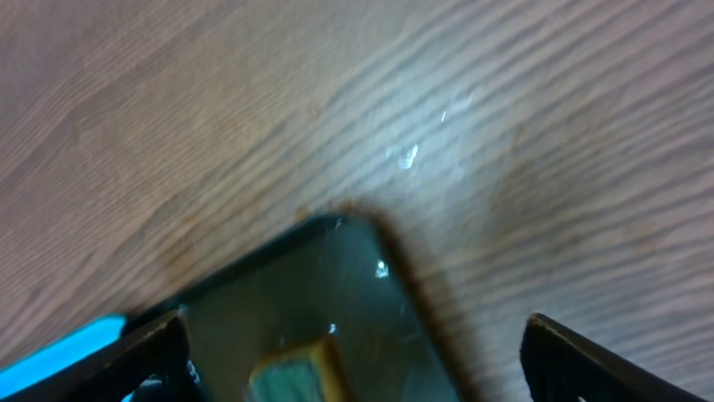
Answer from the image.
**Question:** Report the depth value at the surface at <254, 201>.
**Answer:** Roughly 23.8cm.

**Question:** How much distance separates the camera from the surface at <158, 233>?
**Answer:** I'd estimate 26.3cm.

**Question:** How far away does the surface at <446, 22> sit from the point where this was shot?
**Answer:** That's 19.4cm.

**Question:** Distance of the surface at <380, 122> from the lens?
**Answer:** Roughly 20.9cm.

